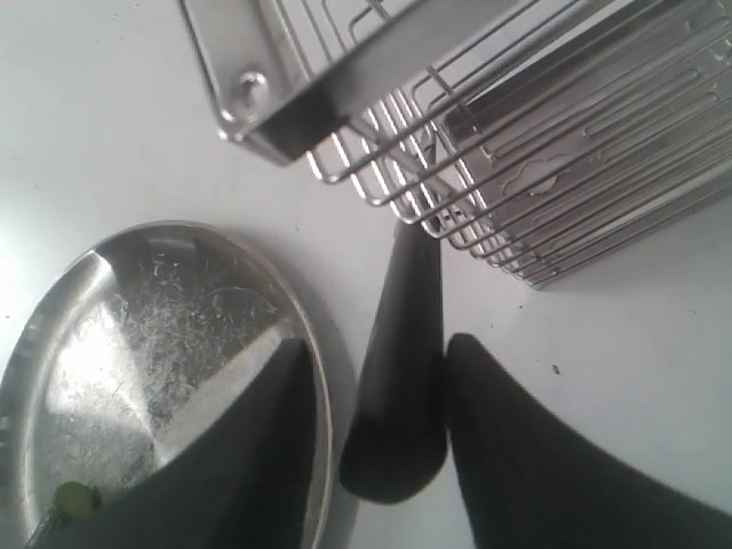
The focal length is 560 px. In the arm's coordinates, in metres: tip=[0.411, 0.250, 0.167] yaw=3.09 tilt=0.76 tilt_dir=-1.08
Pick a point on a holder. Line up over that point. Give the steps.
Holder: pixel (389, 63)
Going straight down, the gripper lands at: (511, 410)
Gap right in the image: about 0.022 m (measured in the arm's xy plane; from this camera angle, the point appears left of the landing spot)
Gap up in the image: about 0.051 m
Image right, in the arm's axes = (cos(yaw), sin(yaw)) = (cos(3.09), sin(3.09)) = (-0.999, 0.052)
Image up, in the arm's axes = (-sin(yaw), cos(yaw)) = (-0.052, -0.999)
Move = gap right * image right + gap up * image up = 0.022 * (-0.999, 0.052) + 0.051 * (-0.052, -0.999) = (-0.025, -0.050) m
Target = tip + move = (0.411, 0.250) + (-0.025, -0.050) = (0.386, 0.200) m
Distance to move = sqrt((-0.025)^2 + (-0.050)^2) = 0.056 m
Lined up before moving (within 0.02 m)? 0.056 >= 0.02, so no
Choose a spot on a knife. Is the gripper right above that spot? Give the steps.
Knife: pixel (399, 379)
Going straight down, the gripper lands at: (511, 410)
Gap right in the image: about 0.012 m (measured in the arm's xy plane; from this camera angle, the point appears left of the landing spot)
Gap up in the image: about 0.005 m
Image right, in the arm's axes = (cos(yaw), sin(yaw)) = (cos(3.09), sin(3.09)) = (-0.999, 0.052)
Image up, in the arm's axes = (-sin(yaw), cos(yaw)) = (-0.052, -0.999)
Move = gap right * image right + gap up * image up = 0.012 * (-0.999, 0.052) + 0.005 * (-0.052, -0.999) = (-0.012, -0.004) m
Target = tip + move = (0.411, 0.250) + (-0.012, -0.004) = (0.399, 0.246) m
Distance to move = sqrt((-0.012)^2 + (-0.004)^2) = 0.013 m
Lined up (within 0.02 m)? 0.013 < 0.02, so yes
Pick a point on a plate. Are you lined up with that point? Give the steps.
Plate: pixel (80, 366)
Going straight down, the gripper lands at: (511, 410)
Gap right in the image: about -0.283 m
Gap up in the image: about 0.023 m
Image right, in the arm's axes = (cos(yaw), sin(yaw)) = (cos(3.09), sin(3.09)) = (-0.999, 0.052)
Image up, in the arm's axes = (-sin(yaw), cos(yaw)) = (-0.052, -0.999)
Move = gap right * image right + gap up * image up = -0.283 * (-0.999, 0.052) + 0.023 * (-0.052, -0.999) = (0.282, -0.038) m
Target = tip + move = (0.411, 0.250) + (0.282, -0.038) = (0.693, 0.212) m
Distance to move = sqrt(0.282^2 + (-0.038)^2) = 0.285 m
Lined up (within 0.02 m)? 0.285 >= 0.02, so no
